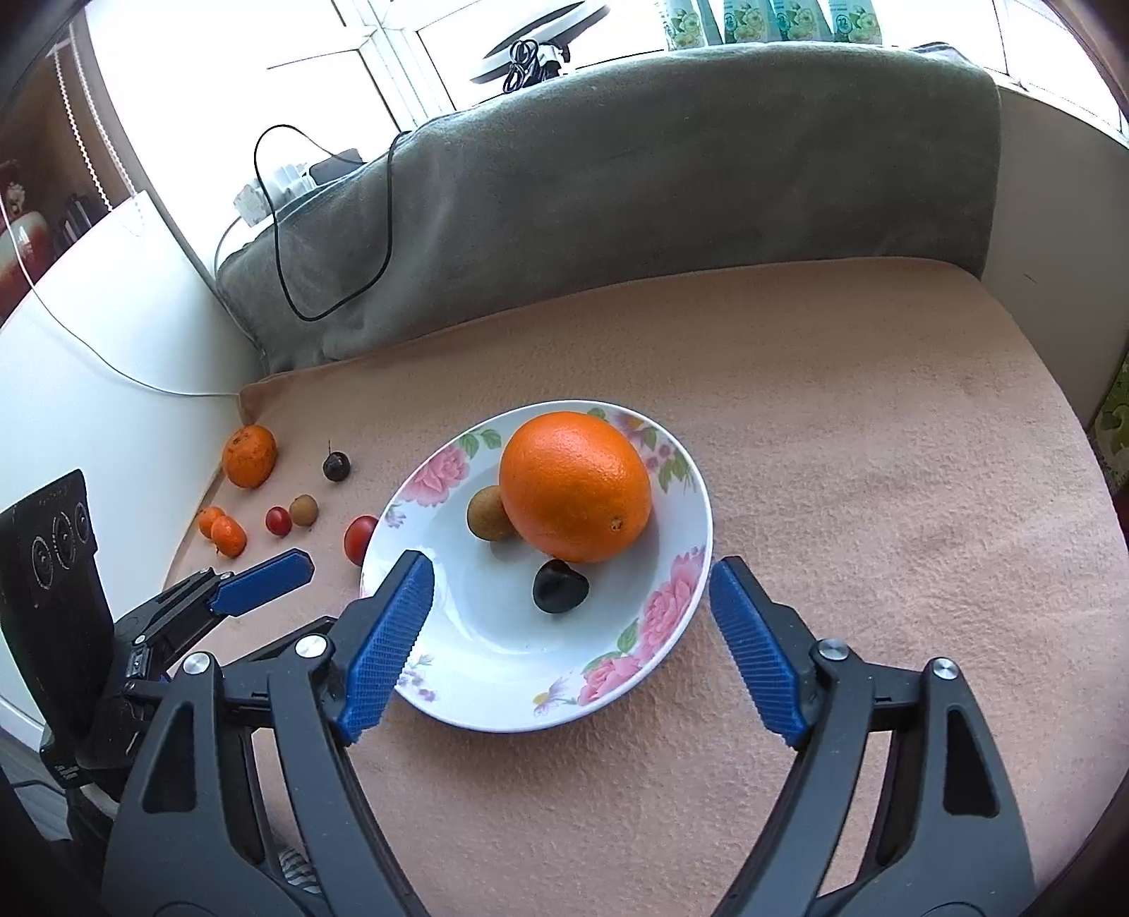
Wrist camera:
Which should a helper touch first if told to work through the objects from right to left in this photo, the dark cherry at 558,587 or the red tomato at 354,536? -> the dark cherry
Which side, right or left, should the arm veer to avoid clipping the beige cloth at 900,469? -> left
